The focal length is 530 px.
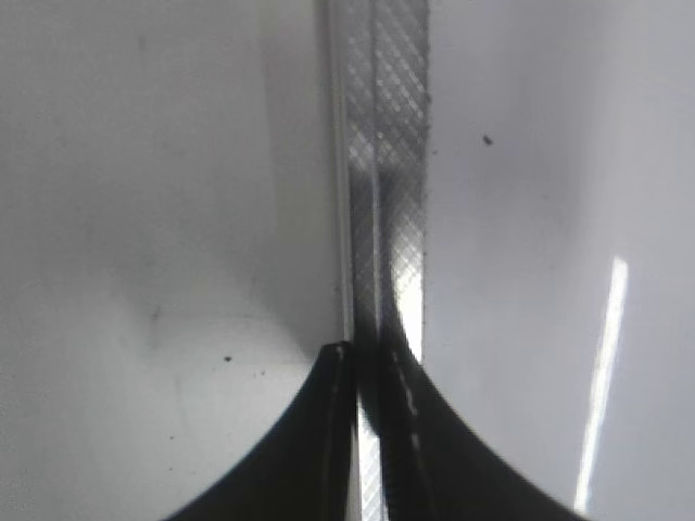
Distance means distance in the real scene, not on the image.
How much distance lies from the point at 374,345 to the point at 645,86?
0.256 feet

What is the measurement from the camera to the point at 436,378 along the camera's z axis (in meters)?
0.124

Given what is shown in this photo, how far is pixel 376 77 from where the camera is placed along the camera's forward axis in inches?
3.98

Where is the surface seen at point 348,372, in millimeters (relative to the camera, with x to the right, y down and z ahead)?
(0, 25, 103)

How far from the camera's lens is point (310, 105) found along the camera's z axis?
0.104 metres

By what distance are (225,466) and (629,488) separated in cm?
11.1

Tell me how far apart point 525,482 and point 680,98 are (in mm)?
89

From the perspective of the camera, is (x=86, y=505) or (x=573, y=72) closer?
(x=573, y=72)

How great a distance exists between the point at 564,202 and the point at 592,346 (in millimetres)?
37

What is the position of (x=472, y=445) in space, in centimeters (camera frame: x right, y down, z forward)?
(1.8, 3.0, 7.8)

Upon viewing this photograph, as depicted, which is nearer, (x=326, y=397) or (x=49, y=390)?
(x=326, y=397)

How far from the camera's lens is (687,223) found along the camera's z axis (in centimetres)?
11.9

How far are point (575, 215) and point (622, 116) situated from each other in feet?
0.075

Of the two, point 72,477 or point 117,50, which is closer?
point 117,50

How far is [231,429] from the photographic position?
128 millimetres

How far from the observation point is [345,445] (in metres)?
0.091

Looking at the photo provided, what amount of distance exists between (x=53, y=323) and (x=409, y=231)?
0.076m

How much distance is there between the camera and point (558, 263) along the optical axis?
11.8cm

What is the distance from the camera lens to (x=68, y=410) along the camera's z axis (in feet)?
0.393

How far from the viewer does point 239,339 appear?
12.0 centimetres

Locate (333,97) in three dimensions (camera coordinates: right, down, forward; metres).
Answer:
(-0.003, -0.028, 0.103)
